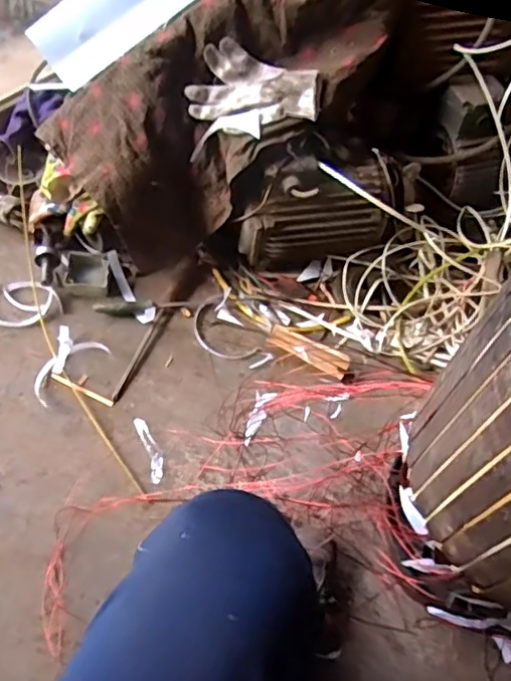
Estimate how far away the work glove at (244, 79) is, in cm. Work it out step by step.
Endpoints: (185, 87), (317, 87)
Real size: about 19.6 cm
Size in pixels = 317 - 185 = 132 px
Focal length: about 600 px
Depth = focal length * real size / size in pixels = 600 * 19.6 / 132 = 89.1 cm
